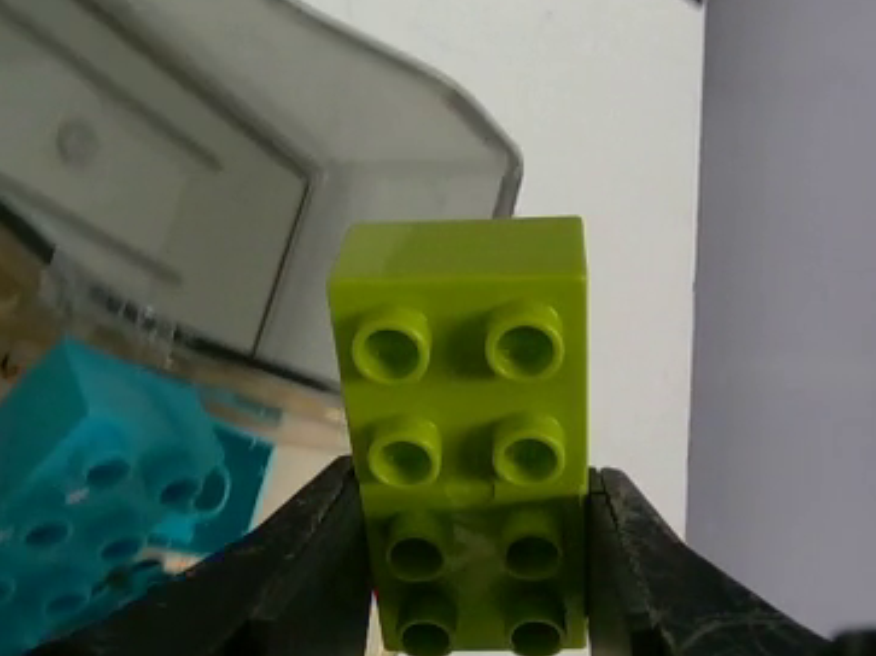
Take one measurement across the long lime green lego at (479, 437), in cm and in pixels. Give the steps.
True size ≈ 3.0 cm
Opposite edges: (351, 437), (585, 437)
Size in pixels = 585 − 351 = 234 px
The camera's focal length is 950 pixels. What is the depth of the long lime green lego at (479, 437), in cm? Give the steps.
Distance = focal length × true size ÷ size in pixels = 950 × 3.0 ÷ 234 = 12.2 cm
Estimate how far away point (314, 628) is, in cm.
10.2
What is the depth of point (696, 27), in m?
0.54
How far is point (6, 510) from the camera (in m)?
0.16
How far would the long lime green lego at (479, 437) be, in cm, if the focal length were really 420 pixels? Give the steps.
Distance = focal length × true size ÷ size in pixels = 420 × 3.0 ÷ 234 = 5.4 cm
